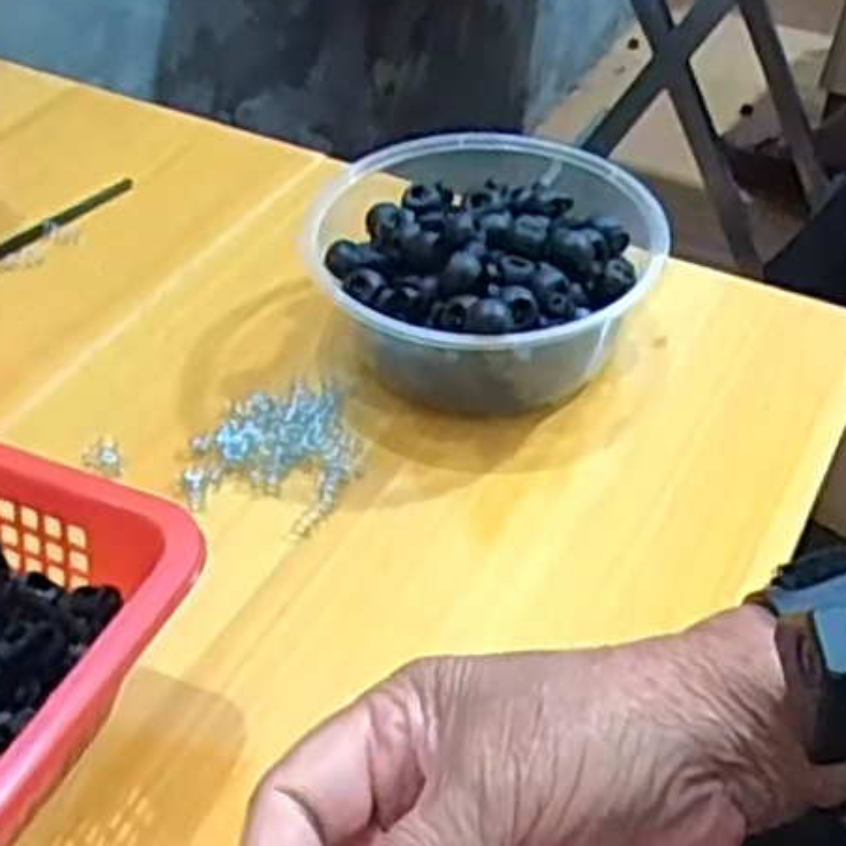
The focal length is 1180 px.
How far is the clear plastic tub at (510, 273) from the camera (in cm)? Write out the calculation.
Endpoints: (308, 249), (671, 249)
True span ~ 15.2 cm
Span in the image = 671 - 308 = 363 px
Depth = focal length * true span / span in the image = 1180 * 15.2 / 363 = 49.4 cm
